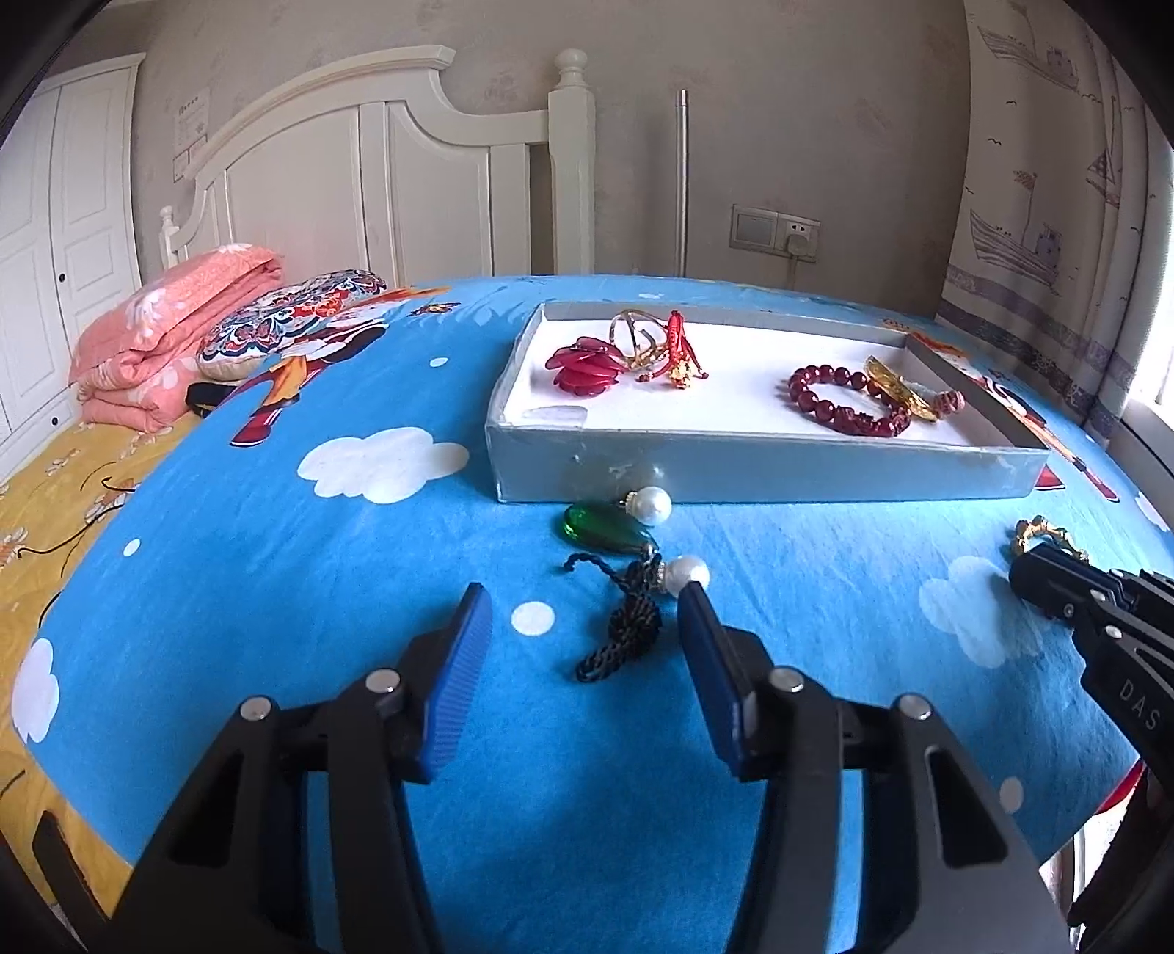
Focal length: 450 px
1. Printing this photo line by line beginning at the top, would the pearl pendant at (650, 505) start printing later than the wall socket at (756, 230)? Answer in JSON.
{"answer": "yes"}
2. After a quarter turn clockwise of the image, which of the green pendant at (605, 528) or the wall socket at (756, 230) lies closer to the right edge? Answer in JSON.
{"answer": "the wall socket"}
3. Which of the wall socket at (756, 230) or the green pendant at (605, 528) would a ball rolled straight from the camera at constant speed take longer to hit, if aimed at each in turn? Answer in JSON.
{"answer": "the wall socket"}
